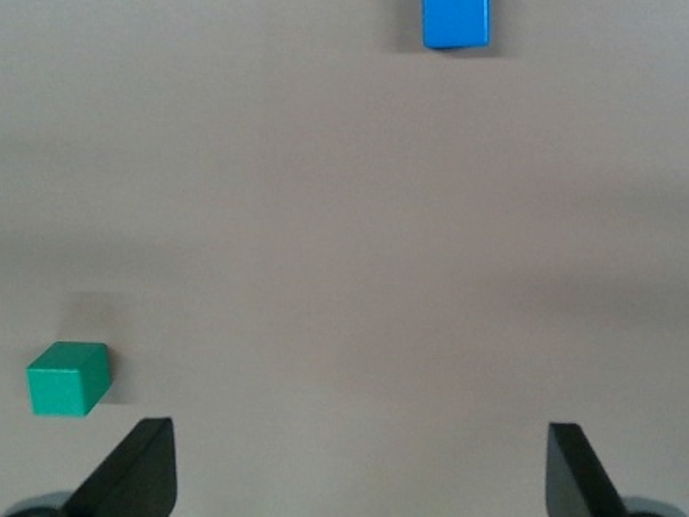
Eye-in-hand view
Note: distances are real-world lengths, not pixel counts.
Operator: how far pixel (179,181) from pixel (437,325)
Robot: about 0.267 metres
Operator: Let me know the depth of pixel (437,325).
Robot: about 0.597 metres
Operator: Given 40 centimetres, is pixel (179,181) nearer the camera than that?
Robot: no
